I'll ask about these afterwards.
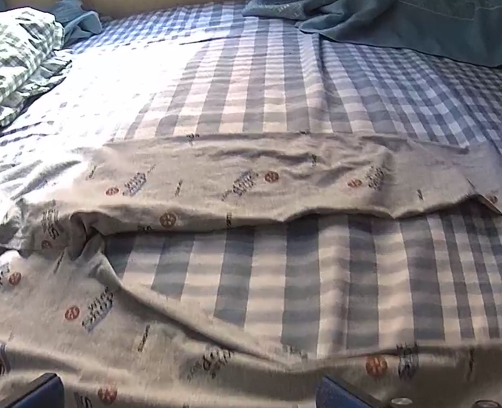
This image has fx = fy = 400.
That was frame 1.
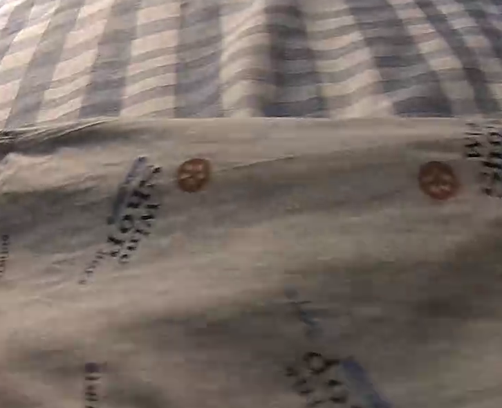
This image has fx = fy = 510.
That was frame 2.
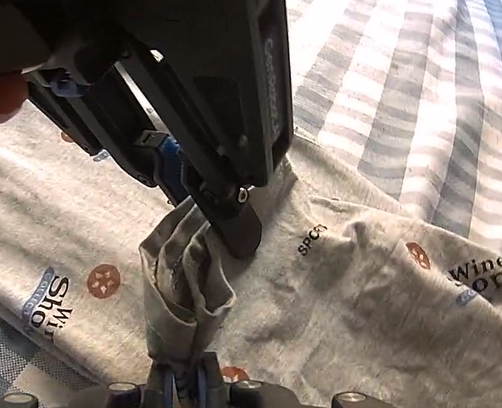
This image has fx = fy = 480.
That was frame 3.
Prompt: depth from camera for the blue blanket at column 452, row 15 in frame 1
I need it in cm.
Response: 81.0

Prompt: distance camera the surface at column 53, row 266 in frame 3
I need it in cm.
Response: 21.9

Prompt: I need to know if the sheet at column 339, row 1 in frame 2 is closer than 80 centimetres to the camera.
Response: Yes

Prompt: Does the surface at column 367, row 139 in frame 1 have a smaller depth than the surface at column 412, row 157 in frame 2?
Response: No

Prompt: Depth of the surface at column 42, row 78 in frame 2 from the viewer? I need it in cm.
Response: 35.0

